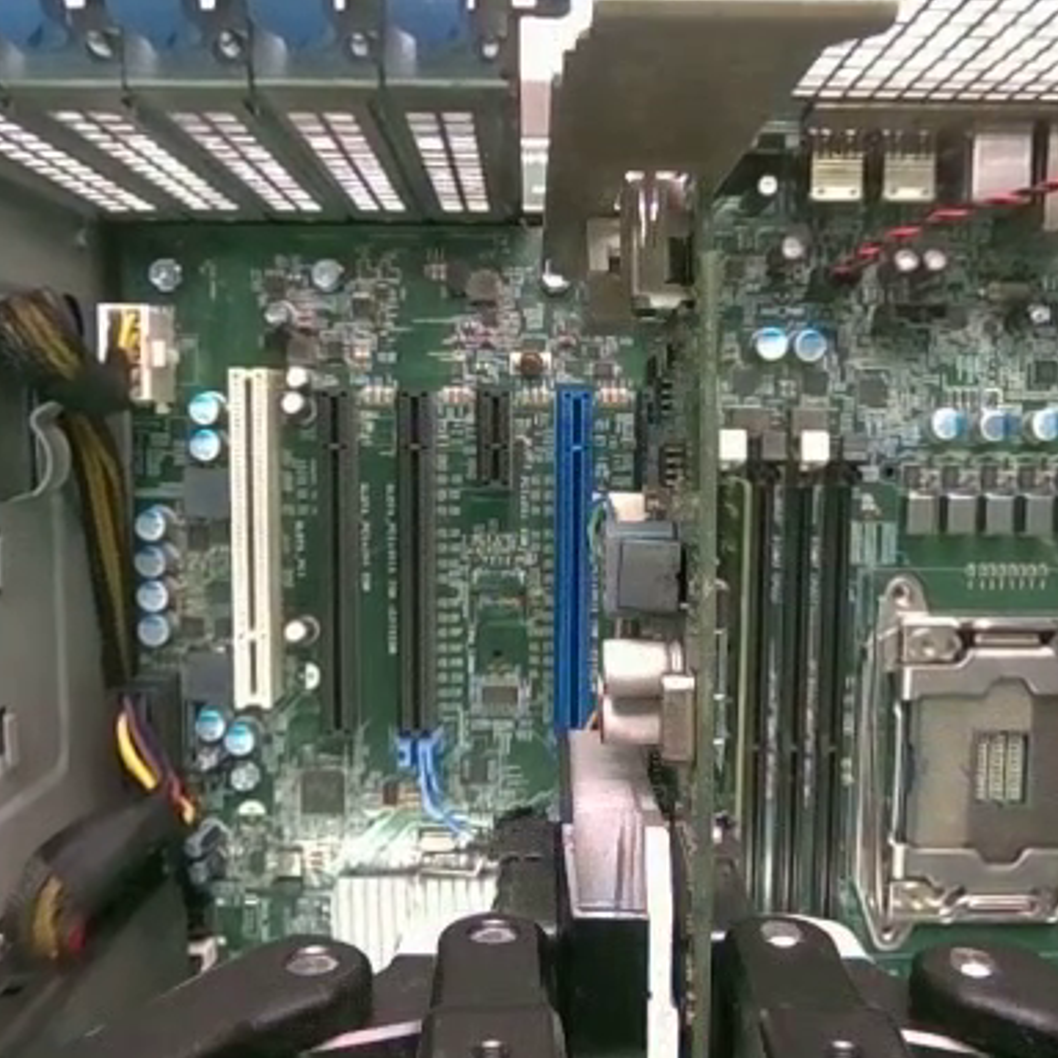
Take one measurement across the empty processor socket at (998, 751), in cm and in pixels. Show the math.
True span ≈ 8.4 cm
Opposite edges: (996, 920), (1000, 614)
Apparent span = √((1000 - 996)² + (920 - 614)²) = 306 px
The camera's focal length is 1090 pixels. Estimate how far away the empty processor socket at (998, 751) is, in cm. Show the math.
Depth = focal length · true span / apparent span = 1090 · 8.4 / 306 = 29.9 cm
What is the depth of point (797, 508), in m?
0.280
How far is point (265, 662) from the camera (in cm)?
27.3
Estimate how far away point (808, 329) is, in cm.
28.1
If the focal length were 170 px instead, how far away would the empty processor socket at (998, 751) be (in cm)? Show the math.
Depth = focal length · true span / apparent span = 170 · 8.4 / 306 = 4.7 cm
